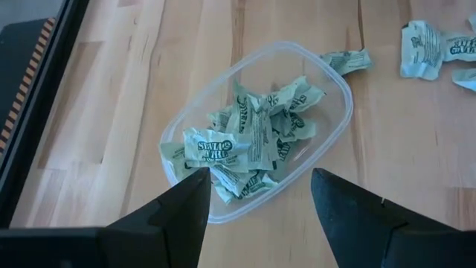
measured fingertip distance to the green-white packet at <422, 51> ... 19.5 cm
horizontal and vertical gripper correction for the pale green packet at <463, 77> ... right: 17.1 cm, up: 3.5 cm
fingertip plane to the pale green packet at <463, 77> ... 10.3 cm
